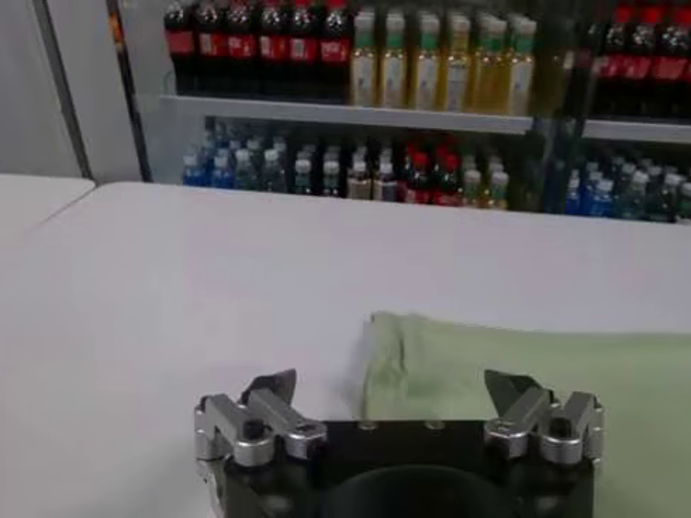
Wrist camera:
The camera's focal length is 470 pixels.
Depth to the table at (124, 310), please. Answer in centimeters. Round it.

About 31 centimeters

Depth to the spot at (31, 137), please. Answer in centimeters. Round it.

About 191 centimeters

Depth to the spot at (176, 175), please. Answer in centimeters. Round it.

About 128 centimeters

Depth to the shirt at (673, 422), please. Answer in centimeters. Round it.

About 24 centimeters

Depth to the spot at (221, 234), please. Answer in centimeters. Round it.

About 39 centimeters

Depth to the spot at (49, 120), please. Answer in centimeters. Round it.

About 187 centimeters

